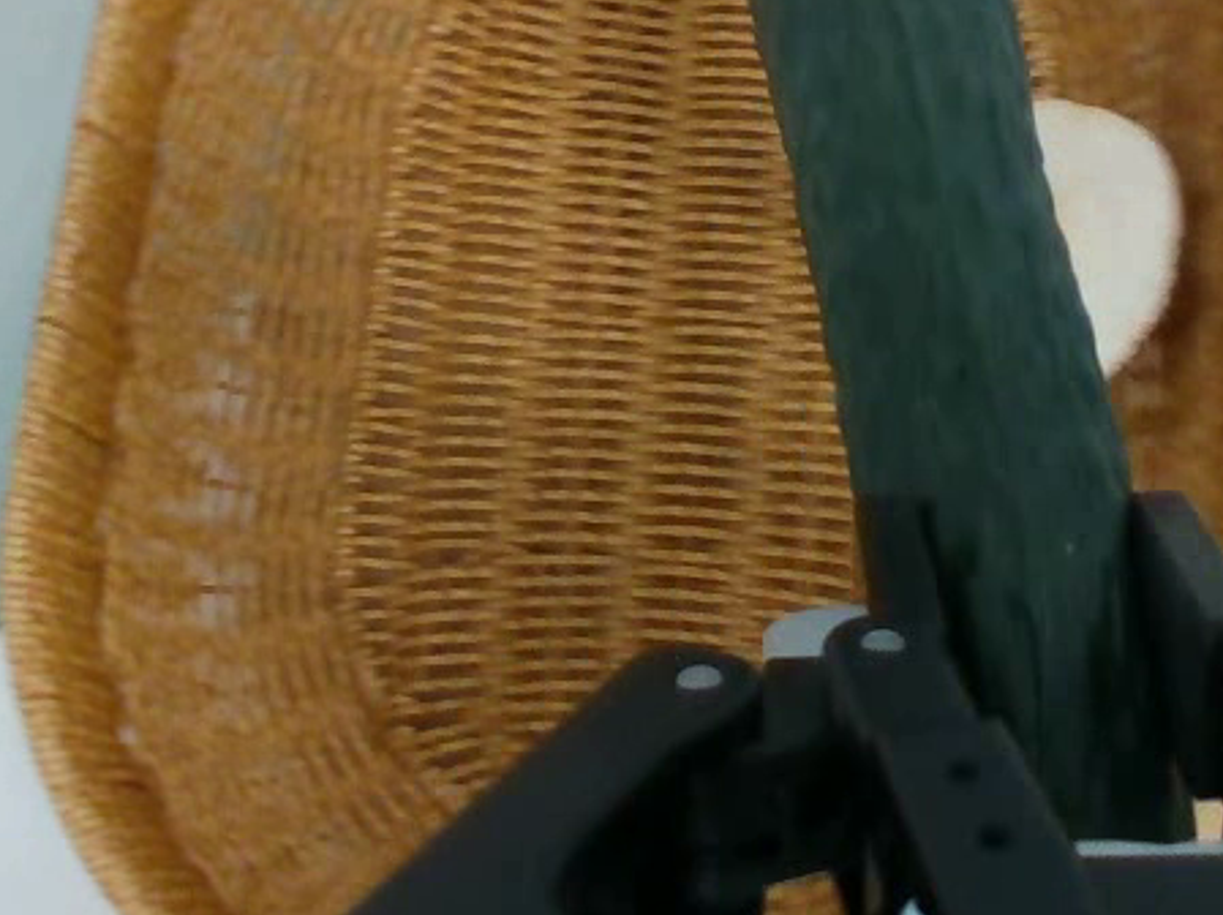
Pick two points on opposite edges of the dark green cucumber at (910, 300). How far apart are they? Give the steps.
True span ≈ 3.0 cm
Endpoints: (824, 319), (1069, 267)
Span in pixels = √((1069 − 824)² + (319 − 267)²) = 250 px
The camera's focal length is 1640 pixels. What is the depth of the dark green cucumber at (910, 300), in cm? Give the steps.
Distance from the camera = focal length × true span ÷ span in pixels = 1640 × 3.0 ÷ 250 = 19.7 cm
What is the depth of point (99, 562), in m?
0.353
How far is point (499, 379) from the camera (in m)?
0.404
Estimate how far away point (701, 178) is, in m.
0.411
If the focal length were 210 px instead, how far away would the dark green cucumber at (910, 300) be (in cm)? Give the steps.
Distance from the camera = focal length × true span ÷ span in pixels = 210 × 3.0 ÷ 250 = 2.5 cm
